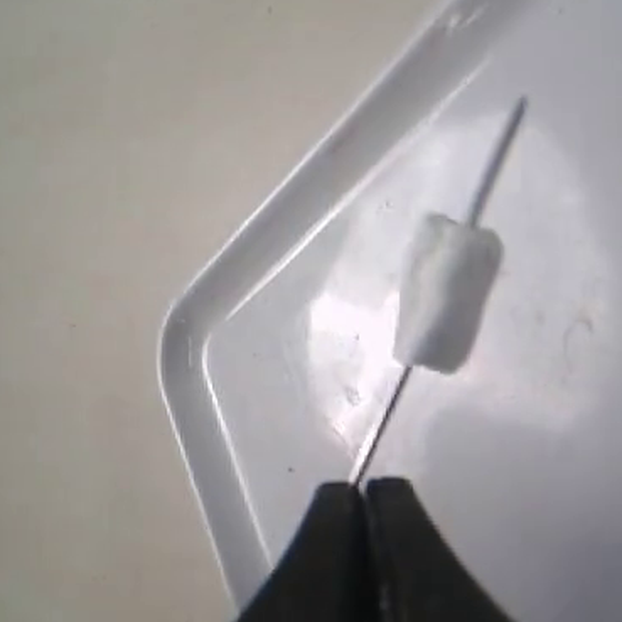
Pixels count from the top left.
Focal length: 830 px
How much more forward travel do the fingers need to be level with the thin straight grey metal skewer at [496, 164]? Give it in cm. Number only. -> 12.3
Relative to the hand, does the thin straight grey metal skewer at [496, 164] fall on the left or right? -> right
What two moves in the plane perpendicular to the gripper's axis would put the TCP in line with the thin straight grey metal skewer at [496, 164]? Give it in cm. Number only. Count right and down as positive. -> [3.7, -3.5]
